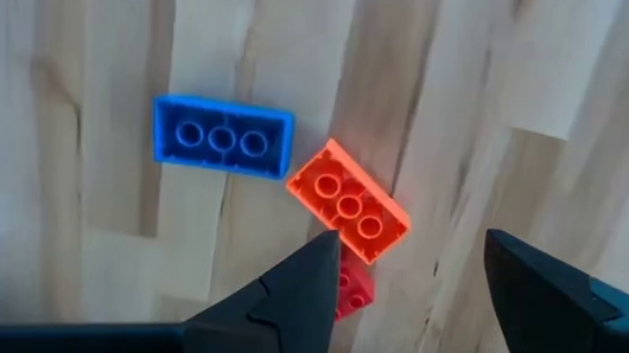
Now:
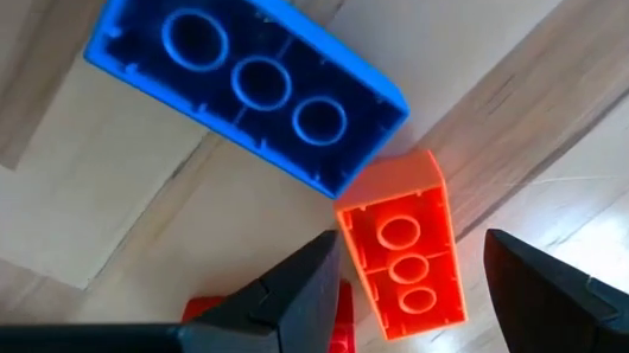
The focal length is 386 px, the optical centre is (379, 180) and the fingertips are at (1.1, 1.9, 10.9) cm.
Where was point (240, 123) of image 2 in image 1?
[224, 163]
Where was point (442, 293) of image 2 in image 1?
[383, 215]
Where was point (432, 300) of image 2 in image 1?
[379, 223]
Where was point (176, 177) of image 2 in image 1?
[222, 211]
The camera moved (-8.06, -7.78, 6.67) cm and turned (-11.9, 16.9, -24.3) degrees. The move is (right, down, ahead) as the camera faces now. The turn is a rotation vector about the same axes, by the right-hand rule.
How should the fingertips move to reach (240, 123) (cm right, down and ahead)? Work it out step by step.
Same point in image 1: (224, 163)
Lens distortion: small
Without the rotation = (224, 163) rotated by (11.9, -16.9, 24.3) degrees = (106, -35)
Disparity in y = -35 − 123 = -158 px
Pixels from centre = -35 − 180 = -215 px
Depth = (focal length × move down − pixels from centre × move ahead) / disparity = (386 × (-7.78) − (-215) × 6.67) / (-158) = (-3003.08 − (-1434.05)) / (-158) = -1569.03 / (-158) = 9.9 cm
Right of the camera = (x − centre x) × depth / focal length = (240 − 379) × 9.9 / 386 = -3.6 cm
Down from the camera = (y − centre y) × depth / focal length = (123 − 180) × 9.9 / 386 = -1.5 cm
From the fingertips = (right, down, depth) − fingertips = (-3.6, -1.5, 9.9) − (1.1, 1.9, 10.9) = (-4.7, -3.4, -1.0) cm
Between the fingers? no
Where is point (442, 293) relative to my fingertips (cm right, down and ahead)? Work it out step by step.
Same point in image 1: (383, 215)
Lens distortion: small
Without the rotation = (383, 215) rotated by (11.9, -16.9, 24.3) degrees = (271, 110)
Disparity in y = 110 − 293 = -183 px
Pixels from centre = 110 − 180 = -70 px
Depth = (focal length × move down − pixels from centre × move ahead) / disparity = (386 × (-7.78) − (-70) × 6.67) / (-183) = (-3003.08 − (-466.9)) / (-183) = -2536.18 / (-183) = 13.9 cm
Right of the camera = (x − centre x) × depth / focal length = (442 − 379) × 13.9 / 386 = 2.3 cm
Down from the camera = (y − centre y) × depth / focal length = (293 − 180) × 13.9 / 386 = 4.1 cm
From the fingertips = (right, down, depth) − fingertips = (2.3, 4.1, 13.9) − (1.1, 1.9, 10.9) = (1.2, 2.2, 3.0) cm
Between the fingers? no
